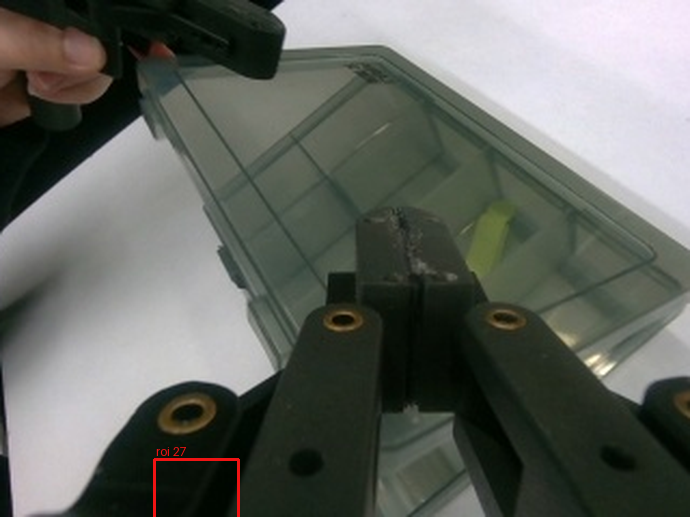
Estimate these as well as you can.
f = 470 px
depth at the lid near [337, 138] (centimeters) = 27.7
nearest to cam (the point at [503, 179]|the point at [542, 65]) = point at [503, 179]
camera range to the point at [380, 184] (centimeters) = 26.8
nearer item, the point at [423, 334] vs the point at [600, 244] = point at [423, 334]
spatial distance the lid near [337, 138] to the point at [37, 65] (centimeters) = 14.7
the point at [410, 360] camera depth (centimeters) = 8.7
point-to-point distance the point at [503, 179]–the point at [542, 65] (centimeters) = 9.4
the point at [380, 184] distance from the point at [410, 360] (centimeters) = 19.1
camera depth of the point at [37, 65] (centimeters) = 20.7
